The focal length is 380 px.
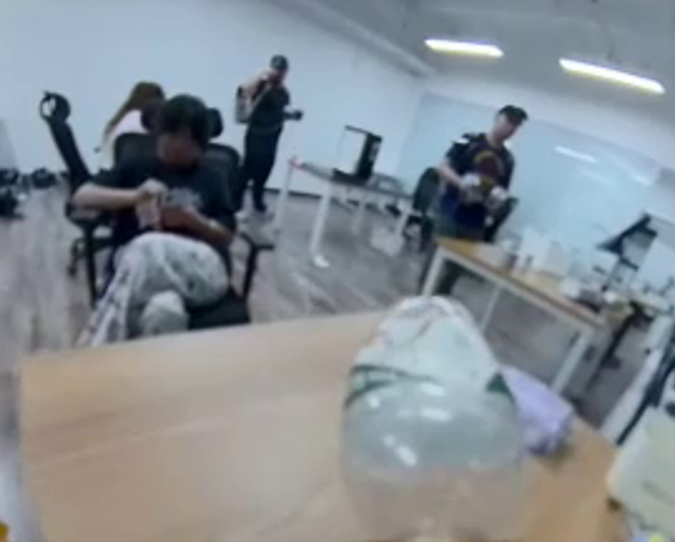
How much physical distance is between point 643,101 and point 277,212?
186.15 inches

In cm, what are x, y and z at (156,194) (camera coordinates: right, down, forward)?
(-61.2, -27.0, 131.1)

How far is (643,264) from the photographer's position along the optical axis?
3.880m

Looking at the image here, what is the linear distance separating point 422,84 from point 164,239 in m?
6.254

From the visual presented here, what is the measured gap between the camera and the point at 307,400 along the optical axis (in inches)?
19.97

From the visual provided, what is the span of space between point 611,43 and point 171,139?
4.999 m

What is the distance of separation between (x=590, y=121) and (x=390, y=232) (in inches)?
123.70

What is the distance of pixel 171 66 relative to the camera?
436.9 centimetres

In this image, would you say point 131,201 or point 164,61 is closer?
point 131,201

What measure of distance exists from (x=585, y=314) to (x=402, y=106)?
5.600 m

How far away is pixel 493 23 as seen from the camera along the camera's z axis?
15.753 ft

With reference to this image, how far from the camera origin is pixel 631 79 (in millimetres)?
3224

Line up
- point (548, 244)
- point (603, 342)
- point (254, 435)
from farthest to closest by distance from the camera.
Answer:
1. point (603, 342)
2. point (548, 244)
3. point (254, 435)

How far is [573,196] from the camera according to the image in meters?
4.505

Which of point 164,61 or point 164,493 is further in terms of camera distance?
point 164,61

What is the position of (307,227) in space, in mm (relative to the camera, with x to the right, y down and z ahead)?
(-365, -532, 4738)

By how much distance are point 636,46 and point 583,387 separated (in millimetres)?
4107

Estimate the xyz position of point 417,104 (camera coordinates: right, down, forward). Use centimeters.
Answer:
(125.2, -289.1, 635.6)

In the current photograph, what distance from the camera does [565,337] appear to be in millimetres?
3303

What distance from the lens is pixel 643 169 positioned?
3.856 meters

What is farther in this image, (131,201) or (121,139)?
(121,139)

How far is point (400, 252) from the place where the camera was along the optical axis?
471.1 centimetres

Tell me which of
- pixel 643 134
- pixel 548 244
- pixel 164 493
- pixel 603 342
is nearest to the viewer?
pixel 164 493
